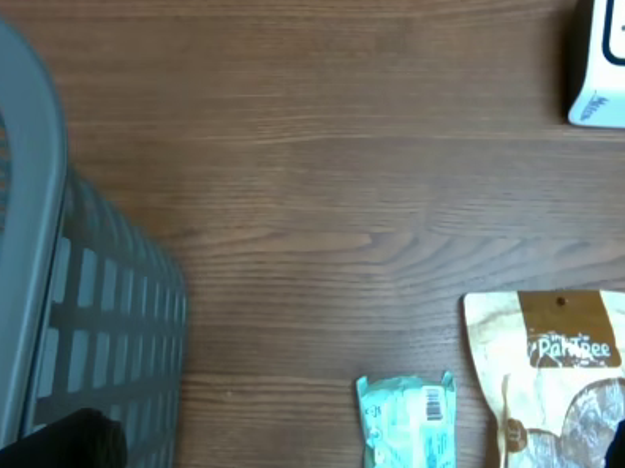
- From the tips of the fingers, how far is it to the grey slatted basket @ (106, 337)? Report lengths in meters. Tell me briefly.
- 0.192 metres in a straight line.
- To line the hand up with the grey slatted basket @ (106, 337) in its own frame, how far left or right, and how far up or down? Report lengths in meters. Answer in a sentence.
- Move the gripper 0.121 metres left and 0.069 metres down.
